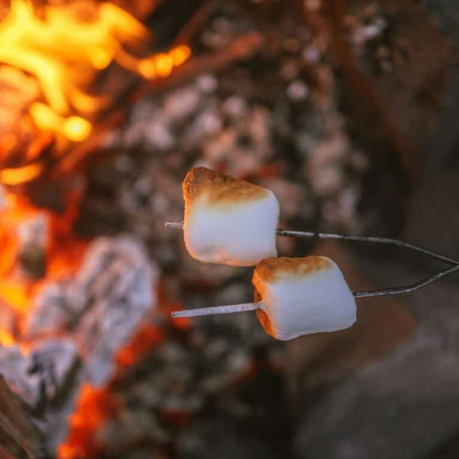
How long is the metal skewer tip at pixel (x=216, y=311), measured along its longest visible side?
That's around 2.9 cm.
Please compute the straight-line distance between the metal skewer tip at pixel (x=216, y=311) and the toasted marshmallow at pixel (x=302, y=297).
Roughly 2.8 cm in a straight line.
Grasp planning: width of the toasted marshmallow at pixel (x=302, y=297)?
The toasted marshmallow at pixel (x=302, y=297): about 2.7 cm.
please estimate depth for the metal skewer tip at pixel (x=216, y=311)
Close to 24.1 cm.
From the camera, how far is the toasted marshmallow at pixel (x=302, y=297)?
About 24.3 cm.
